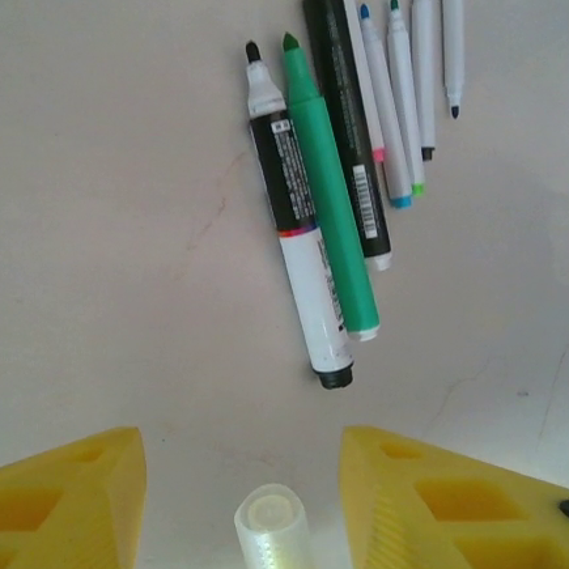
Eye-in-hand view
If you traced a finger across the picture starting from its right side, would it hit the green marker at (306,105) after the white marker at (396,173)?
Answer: yes
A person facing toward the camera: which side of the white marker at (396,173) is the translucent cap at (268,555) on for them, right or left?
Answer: right
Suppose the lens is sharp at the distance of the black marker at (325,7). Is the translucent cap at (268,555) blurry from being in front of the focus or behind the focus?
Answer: in front of the focus
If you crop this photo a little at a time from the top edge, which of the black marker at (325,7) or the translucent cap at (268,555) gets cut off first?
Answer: the black marker
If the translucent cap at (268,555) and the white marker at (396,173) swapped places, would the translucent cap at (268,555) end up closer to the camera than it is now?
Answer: no
